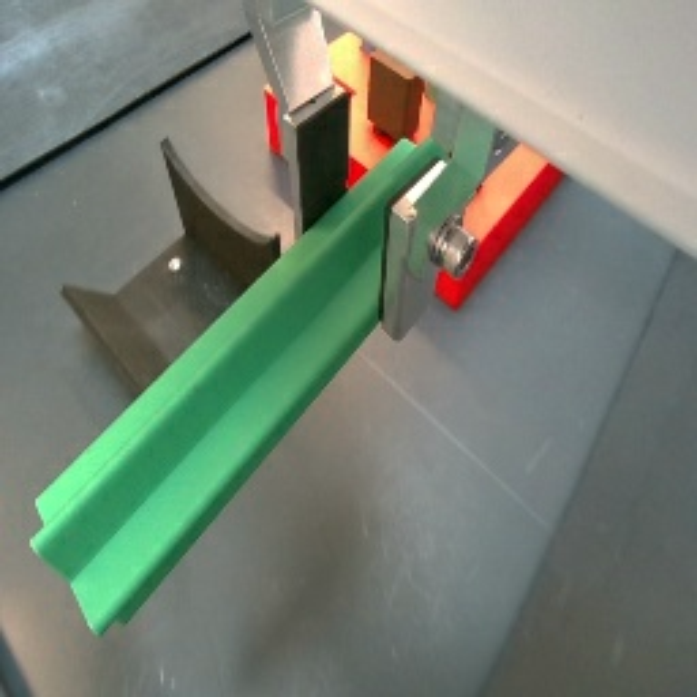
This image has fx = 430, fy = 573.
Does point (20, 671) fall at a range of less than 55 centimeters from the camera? yes
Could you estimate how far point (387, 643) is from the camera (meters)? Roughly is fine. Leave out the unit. 0.23
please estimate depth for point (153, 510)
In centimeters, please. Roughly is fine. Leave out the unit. 12
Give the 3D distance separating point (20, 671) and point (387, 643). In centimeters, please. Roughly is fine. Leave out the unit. 20
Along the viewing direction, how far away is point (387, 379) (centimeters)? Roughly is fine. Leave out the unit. 31
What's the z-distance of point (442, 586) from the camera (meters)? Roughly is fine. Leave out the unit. 0.25
